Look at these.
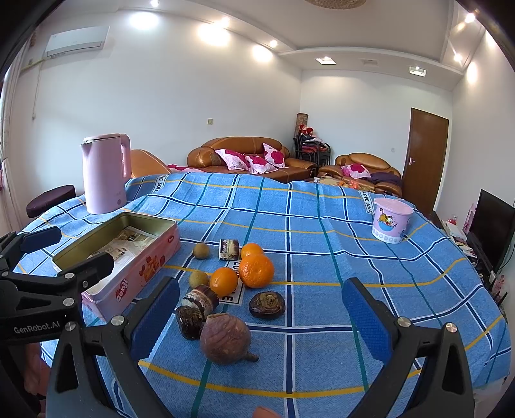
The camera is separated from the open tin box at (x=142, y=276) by 0.228 m.
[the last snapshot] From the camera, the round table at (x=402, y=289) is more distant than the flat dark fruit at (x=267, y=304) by 0.037 m.
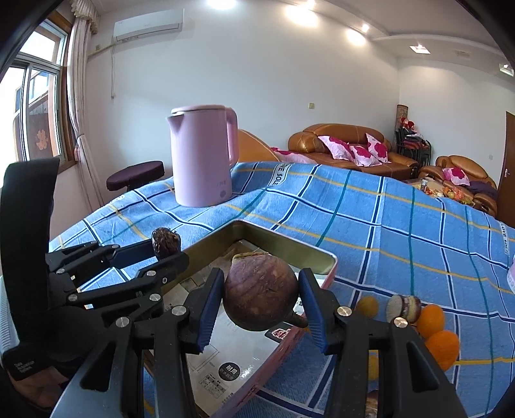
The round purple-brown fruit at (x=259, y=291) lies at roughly 0.099 m from the camera.
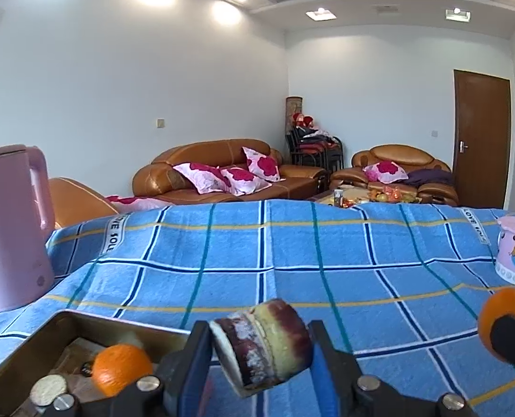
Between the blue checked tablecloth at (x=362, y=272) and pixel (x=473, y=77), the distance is 4.415 m.
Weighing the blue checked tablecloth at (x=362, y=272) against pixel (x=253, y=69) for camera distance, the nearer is the blue checked tablecloth at (x=362, y=272).
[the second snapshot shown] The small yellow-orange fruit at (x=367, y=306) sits 0.168 m from the camera.
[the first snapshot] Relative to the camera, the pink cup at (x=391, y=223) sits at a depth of 0.370 m.
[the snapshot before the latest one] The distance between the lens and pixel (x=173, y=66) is 1.516 m.
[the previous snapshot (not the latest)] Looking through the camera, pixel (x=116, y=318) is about 0.077 m away.
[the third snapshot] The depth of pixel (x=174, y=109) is 2.787 m.
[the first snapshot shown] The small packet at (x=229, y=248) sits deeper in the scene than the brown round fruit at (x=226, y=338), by 0.156 m.
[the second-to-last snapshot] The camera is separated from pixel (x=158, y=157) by 1.927 m.
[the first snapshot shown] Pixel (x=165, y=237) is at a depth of 0.285 m.
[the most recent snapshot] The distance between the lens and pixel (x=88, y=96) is 2.002 m.
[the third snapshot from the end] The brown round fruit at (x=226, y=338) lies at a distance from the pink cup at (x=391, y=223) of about 0.405 m.
